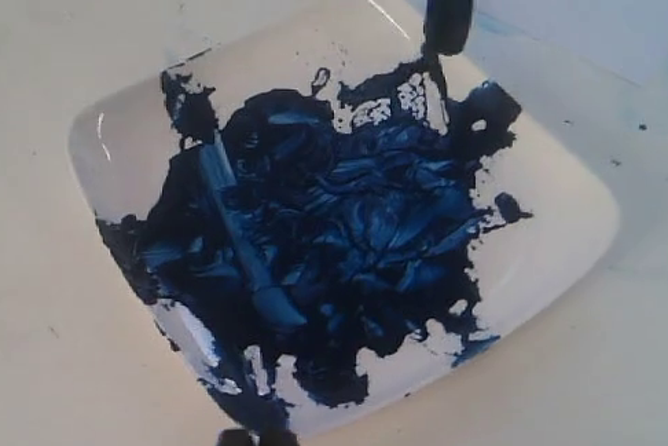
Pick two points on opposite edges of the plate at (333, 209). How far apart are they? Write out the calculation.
Physical size ≈ 23.7 cm
Edges: (148, 306), (519, 101)
Size in pixels = √((519 − 148)² + (306 − 101)²) = 424 px
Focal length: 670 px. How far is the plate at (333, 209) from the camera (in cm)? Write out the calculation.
Depth = focal length × physical size ÷ size in pixels = 670 × 23.7 ÷ 424 = 37.5 cm
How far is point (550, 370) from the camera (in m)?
0.329
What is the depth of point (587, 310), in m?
0.343
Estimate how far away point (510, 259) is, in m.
0.352
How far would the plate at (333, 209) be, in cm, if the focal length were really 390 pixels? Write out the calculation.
Depth = focal length × physical size ÷ size in pixels = 390 × 23.7 ÷ 424 = 21.8 cm
